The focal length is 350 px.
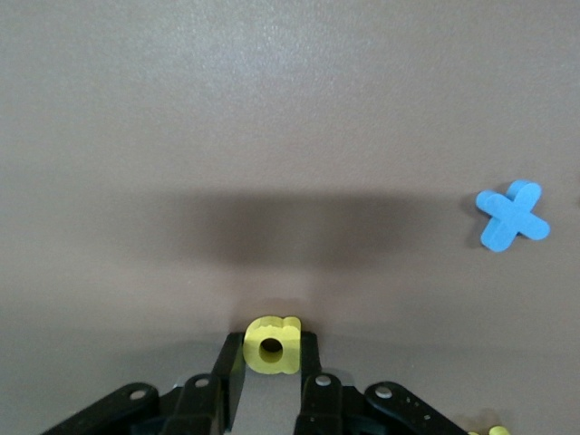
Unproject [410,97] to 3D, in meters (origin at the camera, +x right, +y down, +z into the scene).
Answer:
(0.045, -0.047, 0.133)

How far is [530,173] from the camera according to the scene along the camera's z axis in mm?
140

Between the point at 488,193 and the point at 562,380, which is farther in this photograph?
the point at 562,380

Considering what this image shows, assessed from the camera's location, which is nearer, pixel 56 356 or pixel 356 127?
pixel 356 127

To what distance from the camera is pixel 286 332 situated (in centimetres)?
14.7

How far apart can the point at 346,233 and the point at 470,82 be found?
7.4 cm

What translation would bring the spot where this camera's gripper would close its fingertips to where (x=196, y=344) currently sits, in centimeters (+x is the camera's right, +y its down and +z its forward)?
(-3.3, -0.7, -0.7)

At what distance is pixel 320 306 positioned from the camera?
0.503 feet

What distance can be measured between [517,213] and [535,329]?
0.059m

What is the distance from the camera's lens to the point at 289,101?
133 mm

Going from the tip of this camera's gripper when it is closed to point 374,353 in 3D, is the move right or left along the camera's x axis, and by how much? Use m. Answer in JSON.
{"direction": "right", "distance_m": 0.048}

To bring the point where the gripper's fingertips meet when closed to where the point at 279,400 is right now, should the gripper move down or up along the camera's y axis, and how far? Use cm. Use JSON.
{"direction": "down", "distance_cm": 2.2}

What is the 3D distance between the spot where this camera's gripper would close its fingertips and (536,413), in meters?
0.131

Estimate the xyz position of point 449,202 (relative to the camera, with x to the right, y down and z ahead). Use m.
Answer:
(0.064, -0.008, 0.143)

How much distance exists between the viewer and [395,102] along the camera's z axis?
133mm

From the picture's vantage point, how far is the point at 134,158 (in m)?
0.137

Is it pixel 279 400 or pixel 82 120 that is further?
pixel 279 400

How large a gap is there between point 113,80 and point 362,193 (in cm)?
10.4

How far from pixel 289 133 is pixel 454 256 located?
0.086 metres

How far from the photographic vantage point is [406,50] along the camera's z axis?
129mm

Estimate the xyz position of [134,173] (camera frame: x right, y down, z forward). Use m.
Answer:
(-0.063, -0.019, 0.139)

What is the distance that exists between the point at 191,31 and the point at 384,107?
0.076 metres

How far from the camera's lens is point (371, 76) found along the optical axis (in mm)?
131

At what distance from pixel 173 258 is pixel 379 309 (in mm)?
91

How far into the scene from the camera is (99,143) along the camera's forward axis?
5.33 inches
